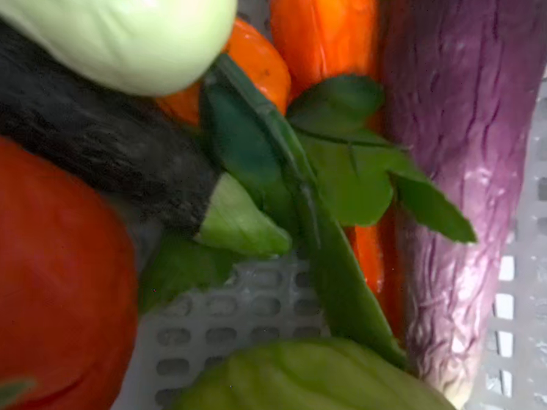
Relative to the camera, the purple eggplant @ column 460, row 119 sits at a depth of one hundred one millimetres.
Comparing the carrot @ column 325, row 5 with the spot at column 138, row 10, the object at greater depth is the carrot @ column 325, row 5.
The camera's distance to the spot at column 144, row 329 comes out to one hundred twenty-eight millimetres.
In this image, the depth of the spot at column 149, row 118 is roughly ninety-eight millimetres.
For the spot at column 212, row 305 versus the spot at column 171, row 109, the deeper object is the spot at column 212, row 305.
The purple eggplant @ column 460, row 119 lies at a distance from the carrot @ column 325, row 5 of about forty-six millimetres.
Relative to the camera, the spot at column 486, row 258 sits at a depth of one hundred four millimetres.
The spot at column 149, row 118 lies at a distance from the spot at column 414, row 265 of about seventy-six millimetres.
